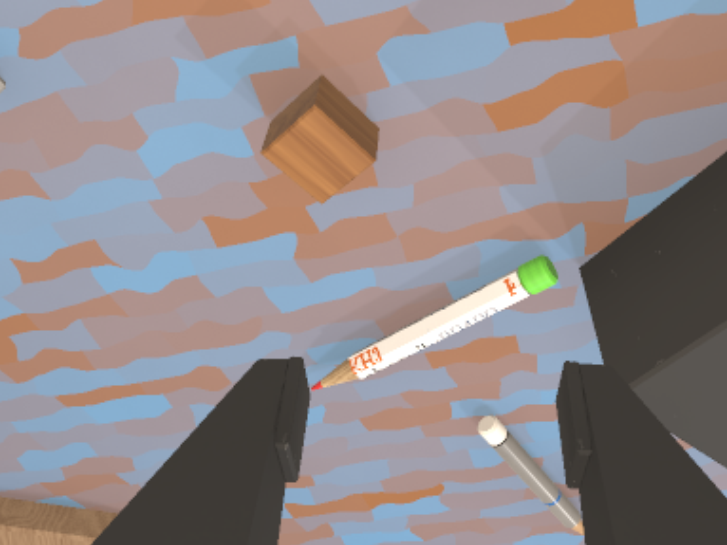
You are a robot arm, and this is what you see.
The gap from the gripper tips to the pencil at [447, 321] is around 111 millimeters.
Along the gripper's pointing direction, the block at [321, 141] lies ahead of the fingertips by 75 millimeters.
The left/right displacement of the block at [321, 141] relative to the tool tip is 27 millimeters left.
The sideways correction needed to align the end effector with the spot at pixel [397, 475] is 9 millimeters left.
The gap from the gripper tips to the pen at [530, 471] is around 176 millimeters.
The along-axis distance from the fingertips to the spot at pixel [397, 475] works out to 75 millimeters.
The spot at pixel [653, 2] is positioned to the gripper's right.
